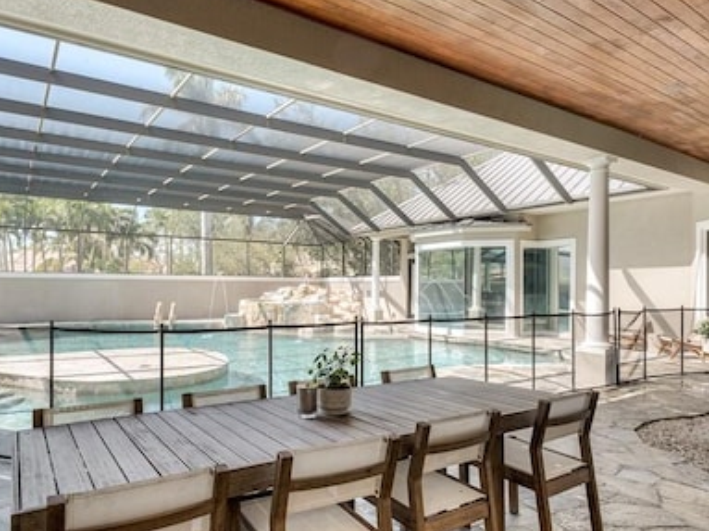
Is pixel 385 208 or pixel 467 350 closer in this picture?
pixel 467 350

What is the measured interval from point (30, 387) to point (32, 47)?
5.33 metres

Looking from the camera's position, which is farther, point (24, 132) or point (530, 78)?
point (24, 132)

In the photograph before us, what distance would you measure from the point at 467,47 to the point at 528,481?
3.30 m

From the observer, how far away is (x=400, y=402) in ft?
9.56

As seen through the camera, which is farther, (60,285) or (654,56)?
(60,285)

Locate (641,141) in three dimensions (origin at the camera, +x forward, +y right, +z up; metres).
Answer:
(7.52, 3.82, 1.66)

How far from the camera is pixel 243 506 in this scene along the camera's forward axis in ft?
6.65

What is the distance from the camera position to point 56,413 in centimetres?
224

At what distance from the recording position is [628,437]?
16.2 feet

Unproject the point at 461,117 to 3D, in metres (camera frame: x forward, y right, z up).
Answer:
(5.09, 0.99, 1.40)

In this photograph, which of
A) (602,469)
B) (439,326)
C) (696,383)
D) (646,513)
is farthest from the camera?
(439,326)

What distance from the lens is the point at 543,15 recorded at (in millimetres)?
3860

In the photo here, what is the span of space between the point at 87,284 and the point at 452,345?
37.7 feet

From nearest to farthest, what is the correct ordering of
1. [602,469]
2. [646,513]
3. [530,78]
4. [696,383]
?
[646,513] < [602,469] < [530,78] < [696,383]

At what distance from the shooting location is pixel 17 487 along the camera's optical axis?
4.90 ft

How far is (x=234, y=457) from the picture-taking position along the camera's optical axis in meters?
1.87

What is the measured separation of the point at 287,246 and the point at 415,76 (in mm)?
15500

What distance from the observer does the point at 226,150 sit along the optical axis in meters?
9.15

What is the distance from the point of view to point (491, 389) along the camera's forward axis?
10.8 feet

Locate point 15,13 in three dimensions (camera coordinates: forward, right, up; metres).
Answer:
(2.96, -2.07, 1.54)

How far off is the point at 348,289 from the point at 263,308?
3964 mm

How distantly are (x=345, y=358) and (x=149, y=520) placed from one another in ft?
4.80
